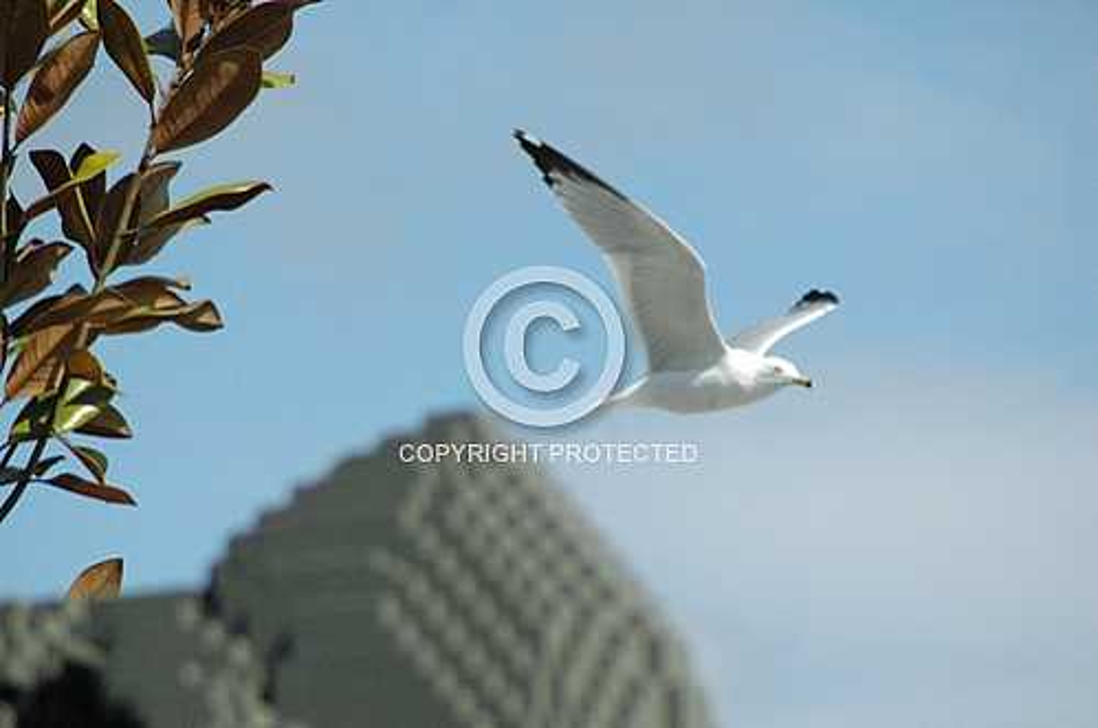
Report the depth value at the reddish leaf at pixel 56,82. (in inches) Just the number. 115.3
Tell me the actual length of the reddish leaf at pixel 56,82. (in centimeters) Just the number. 13.5
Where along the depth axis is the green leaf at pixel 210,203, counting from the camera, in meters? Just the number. 2.969
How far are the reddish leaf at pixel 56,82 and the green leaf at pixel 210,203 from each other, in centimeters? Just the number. 20.4
